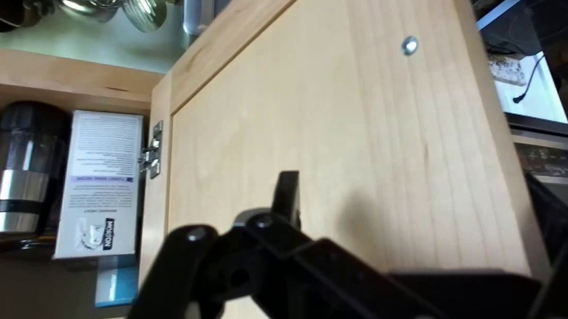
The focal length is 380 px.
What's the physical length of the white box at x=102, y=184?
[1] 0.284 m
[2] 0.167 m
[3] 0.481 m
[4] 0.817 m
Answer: 2
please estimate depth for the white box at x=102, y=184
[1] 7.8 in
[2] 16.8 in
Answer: 2
